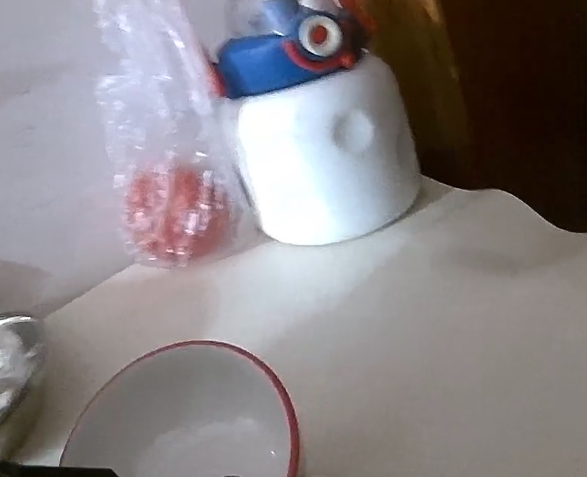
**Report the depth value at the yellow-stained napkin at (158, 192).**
No yellow-stained napkin in view, so I can't say.

**Is there a bowl in this image? (yes/no)**
yes

**Distance of the point at (216, 3) from camera < 70 cm? (yes/no)**
yes

